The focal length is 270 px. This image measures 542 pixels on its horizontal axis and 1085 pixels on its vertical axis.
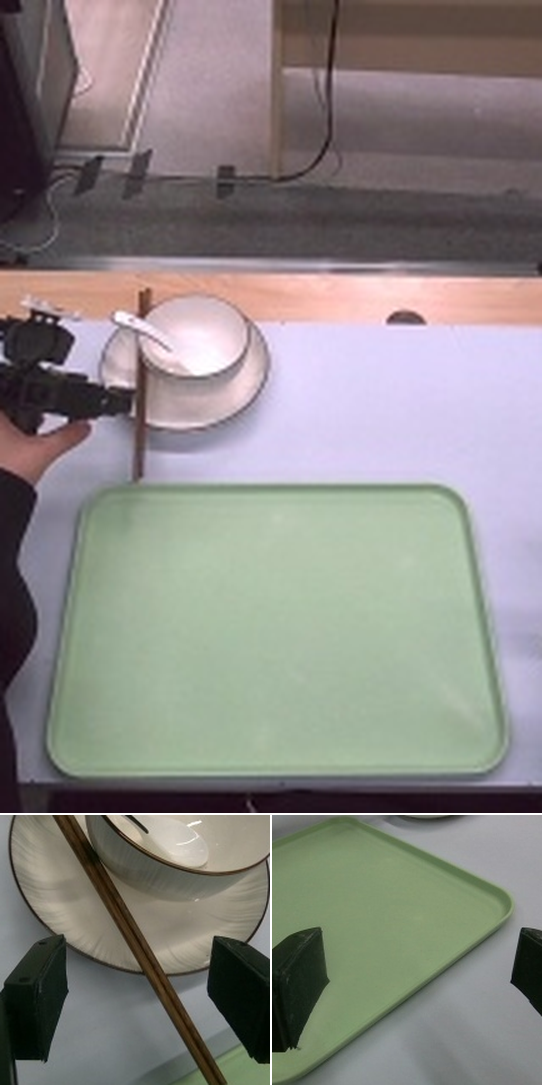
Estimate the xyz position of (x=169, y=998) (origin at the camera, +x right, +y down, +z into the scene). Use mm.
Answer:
(18, 26, 150)

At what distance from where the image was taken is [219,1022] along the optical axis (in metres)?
0.19

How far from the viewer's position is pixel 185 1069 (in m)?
0.18

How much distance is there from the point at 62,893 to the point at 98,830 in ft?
0.20

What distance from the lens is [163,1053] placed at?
177 millimetres

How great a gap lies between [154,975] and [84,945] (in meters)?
0.05

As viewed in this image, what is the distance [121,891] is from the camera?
20.0 cm

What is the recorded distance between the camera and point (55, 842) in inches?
7.70

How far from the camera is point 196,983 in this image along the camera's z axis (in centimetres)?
20.0

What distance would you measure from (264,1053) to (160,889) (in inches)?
3.85

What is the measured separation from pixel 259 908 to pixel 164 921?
6.6cm

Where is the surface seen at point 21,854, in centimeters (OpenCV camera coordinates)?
(-7.3, -6.2, 16.9)

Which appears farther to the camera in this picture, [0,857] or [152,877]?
[0,857]

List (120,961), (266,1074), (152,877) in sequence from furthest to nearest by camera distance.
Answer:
1. (266,1074)
2. (120,961)
3. (152,877)

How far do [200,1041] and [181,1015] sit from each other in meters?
0.02

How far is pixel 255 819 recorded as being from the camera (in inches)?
7.10

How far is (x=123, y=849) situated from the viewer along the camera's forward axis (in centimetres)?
13.3

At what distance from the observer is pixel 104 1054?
0.548 ft

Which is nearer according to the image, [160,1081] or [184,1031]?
[184,1031]

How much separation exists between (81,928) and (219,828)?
12.0 cm

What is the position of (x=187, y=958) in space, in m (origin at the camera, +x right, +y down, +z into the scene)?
(0.034, 0.005, 0.185)

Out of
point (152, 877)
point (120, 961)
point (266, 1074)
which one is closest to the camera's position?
point (152, 877)
